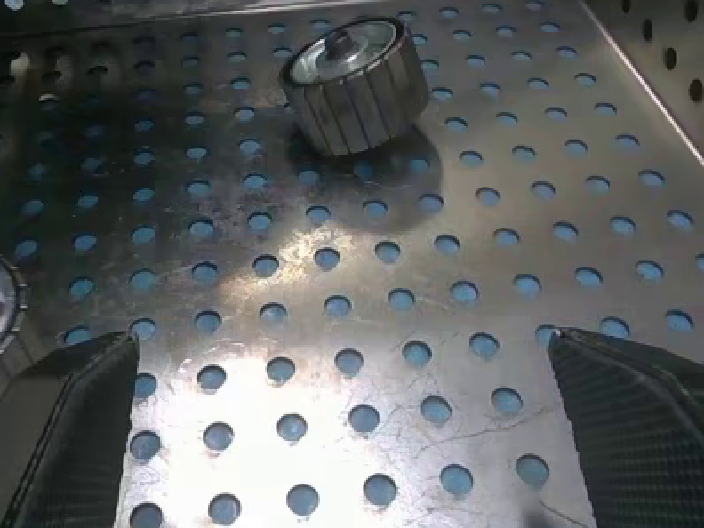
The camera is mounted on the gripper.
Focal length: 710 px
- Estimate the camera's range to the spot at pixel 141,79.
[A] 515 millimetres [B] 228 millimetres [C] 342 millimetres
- B
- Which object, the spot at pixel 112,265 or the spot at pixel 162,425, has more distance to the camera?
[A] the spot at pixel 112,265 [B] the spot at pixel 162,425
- A
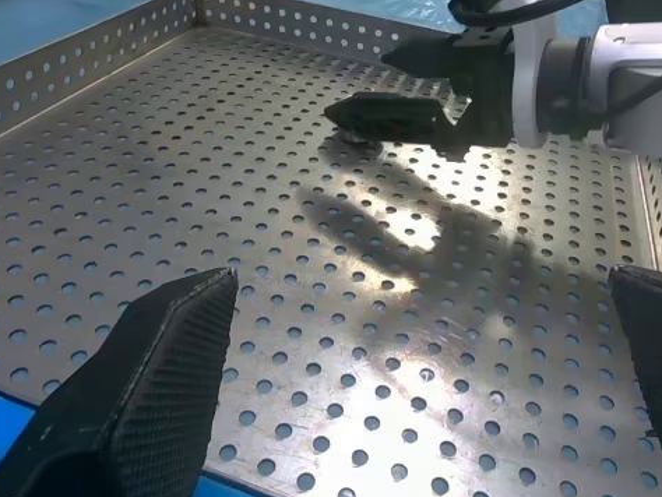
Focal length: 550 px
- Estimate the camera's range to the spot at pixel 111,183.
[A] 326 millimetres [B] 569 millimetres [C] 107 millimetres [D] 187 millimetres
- A
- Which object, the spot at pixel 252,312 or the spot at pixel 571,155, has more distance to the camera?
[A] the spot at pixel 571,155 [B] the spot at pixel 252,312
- A
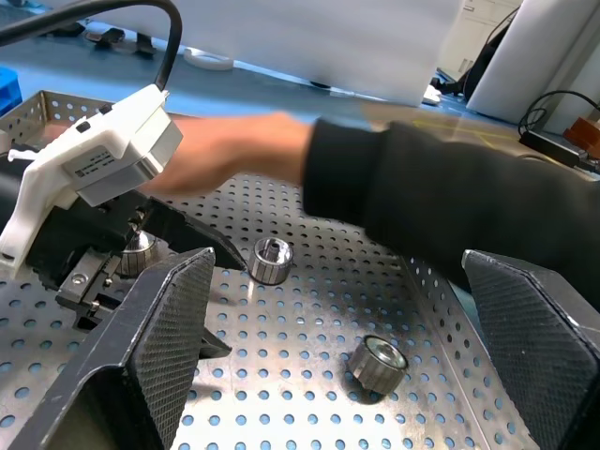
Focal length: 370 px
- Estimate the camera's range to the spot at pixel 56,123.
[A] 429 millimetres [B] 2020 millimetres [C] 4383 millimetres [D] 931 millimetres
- A
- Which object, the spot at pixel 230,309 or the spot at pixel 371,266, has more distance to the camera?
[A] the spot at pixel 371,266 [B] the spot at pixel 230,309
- A
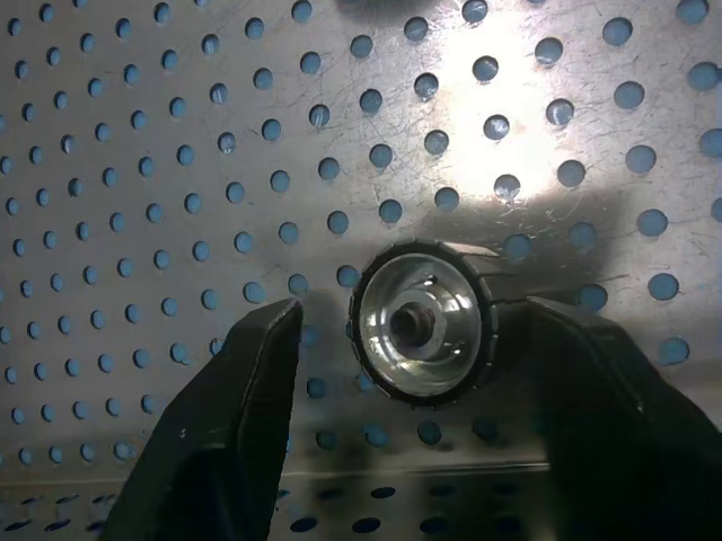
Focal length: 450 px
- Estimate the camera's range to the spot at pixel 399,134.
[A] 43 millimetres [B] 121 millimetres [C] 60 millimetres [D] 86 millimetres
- B
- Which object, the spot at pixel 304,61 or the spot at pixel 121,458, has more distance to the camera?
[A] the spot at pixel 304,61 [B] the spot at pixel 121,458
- B
